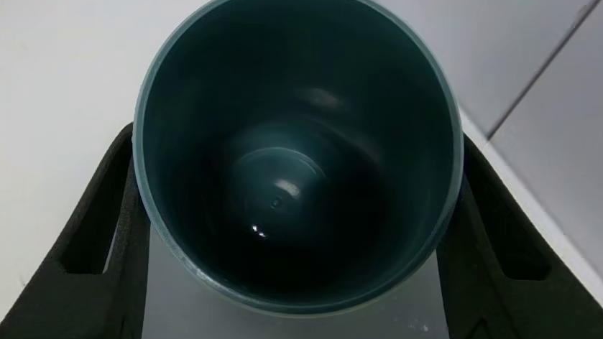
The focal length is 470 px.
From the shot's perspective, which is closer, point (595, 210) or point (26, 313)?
point (26, 313)

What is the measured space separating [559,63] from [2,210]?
35.8 centimetres

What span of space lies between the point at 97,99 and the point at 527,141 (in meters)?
0.315

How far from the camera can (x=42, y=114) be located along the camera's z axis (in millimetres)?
316

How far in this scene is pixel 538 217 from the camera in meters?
0.360

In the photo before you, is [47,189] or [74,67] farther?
[74,67]

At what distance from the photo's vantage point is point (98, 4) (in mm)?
396

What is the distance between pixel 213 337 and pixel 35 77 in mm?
238

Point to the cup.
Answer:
(298, 144)

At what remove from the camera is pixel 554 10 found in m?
0.302

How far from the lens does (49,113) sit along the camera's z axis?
0.318 metres

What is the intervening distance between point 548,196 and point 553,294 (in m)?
0.292

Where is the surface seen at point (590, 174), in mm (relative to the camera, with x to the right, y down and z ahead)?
(180, 3, 316)

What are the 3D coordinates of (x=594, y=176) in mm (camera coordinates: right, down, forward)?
(181, 4, 314)

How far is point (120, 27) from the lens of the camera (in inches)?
15.18

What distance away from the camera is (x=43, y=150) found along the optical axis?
299 mm

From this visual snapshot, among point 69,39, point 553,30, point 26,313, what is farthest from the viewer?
point 69,39

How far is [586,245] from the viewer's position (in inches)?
13.32
